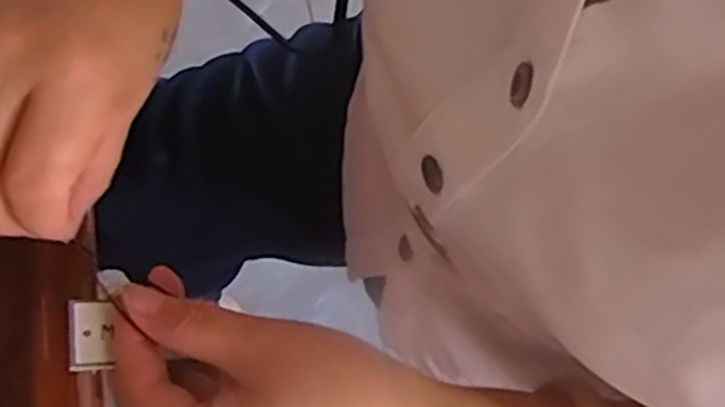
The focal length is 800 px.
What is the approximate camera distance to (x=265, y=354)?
26.1 cm

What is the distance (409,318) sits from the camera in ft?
1.399

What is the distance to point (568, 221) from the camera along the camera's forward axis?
0.740ft

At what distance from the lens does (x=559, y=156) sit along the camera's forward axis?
0.717 ft

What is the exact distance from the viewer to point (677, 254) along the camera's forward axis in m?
0.203

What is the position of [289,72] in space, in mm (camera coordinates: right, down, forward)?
(-54, -97, 591)

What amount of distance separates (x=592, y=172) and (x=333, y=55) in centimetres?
41.4

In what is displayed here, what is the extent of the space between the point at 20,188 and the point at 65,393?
11.3cm

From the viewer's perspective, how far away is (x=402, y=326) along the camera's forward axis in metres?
0.436

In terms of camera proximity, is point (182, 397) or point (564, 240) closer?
point (564, 240)

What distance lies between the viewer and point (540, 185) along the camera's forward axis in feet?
0.746

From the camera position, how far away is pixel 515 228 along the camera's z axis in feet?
0.797

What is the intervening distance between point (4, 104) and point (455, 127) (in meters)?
0.139

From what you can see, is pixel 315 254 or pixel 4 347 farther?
pixel 315 254

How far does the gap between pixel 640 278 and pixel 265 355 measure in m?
0.118

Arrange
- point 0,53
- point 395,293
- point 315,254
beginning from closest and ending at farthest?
point 0,53
point 395,293
point 315,254

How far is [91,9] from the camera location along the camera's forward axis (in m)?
0.250

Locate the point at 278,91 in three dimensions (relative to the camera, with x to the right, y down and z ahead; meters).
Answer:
(-0.063, -0.084, 0.593)

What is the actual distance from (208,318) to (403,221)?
0.139 m

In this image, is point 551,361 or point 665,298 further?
point 551,361

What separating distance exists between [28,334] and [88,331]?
0.052 metres

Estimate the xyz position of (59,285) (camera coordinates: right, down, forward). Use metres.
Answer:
(-0.125, 0.034, 0.325)

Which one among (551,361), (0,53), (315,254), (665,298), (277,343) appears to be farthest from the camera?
(315,254)
